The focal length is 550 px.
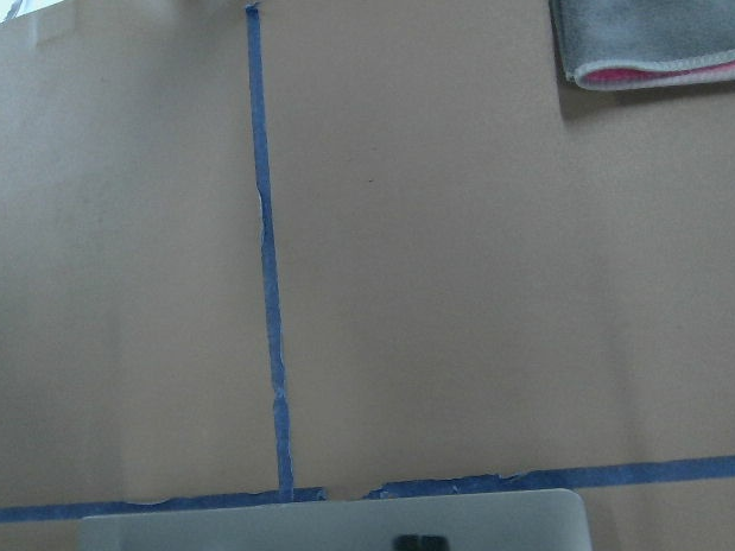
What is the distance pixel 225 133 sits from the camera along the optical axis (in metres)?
0.390

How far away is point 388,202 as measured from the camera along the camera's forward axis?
1.134 feet

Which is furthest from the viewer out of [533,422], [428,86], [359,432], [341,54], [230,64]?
[230,64]

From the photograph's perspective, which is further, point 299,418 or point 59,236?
point 59,236

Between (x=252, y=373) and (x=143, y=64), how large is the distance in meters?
0.258

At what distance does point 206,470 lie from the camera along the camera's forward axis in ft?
1.130

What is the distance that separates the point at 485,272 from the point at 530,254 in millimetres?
27

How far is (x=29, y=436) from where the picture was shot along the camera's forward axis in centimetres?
38.7

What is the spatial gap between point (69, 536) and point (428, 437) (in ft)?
0.820

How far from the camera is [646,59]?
0.301 meters

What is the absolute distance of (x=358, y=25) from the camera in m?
0.377

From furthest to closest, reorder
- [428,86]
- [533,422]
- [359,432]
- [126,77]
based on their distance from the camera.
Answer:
[126,77] → [428,86] → [359,432] → [533,422]

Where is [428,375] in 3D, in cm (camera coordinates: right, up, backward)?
(3.5, -5.8, -31.8)

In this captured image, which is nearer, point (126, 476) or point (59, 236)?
point (126, 476)

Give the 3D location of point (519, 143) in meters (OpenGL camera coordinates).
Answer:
(0.091, 0.080, -0.330)

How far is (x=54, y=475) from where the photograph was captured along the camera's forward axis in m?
0.375

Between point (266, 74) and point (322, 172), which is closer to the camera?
point (322, 172)

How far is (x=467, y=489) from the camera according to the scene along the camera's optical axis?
30.0 centimetres

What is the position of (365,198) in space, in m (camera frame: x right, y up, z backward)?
(-0.002, 0.049, -0.351)

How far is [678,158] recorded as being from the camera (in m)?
0.303

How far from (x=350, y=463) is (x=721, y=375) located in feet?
0.666

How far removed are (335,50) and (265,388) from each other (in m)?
0.232

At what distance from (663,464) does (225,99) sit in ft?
1.172
